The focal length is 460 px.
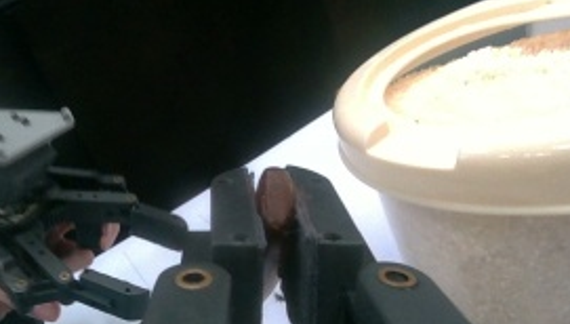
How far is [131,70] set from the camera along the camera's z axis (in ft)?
3.884

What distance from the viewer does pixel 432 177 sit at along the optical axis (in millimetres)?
171

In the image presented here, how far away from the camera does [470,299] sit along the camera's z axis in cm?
21.2

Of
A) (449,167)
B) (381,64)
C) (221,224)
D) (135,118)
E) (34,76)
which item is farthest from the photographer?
(135,118)

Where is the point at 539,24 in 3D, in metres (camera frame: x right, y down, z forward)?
(0.135, -0.074, 0.267)

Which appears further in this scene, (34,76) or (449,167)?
(34,76)

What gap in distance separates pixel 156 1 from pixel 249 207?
47.76 inches

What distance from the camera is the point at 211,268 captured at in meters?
0.072

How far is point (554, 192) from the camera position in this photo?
151 millimetres

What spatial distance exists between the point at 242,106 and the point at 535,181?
1.269 m

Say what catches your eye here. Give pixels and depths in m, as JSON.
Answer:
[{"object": "spoon handle", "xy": [272, 198], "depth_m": 0.098}]

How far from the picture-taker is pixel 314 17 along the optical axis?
57.79 inches

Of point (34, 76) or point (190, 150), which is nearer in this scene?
point (34, 76)

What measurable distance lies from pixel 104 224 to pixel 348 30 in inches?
54.04

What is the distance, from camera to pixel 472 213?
16.6 centimetres

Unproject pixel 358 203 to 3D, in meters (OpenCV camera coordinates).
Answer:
(0.067, 0.039, 0.438)

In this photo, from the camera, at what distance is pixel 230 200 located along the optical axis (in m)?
0.095

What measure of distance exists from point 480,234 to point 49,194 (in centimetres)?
24.7
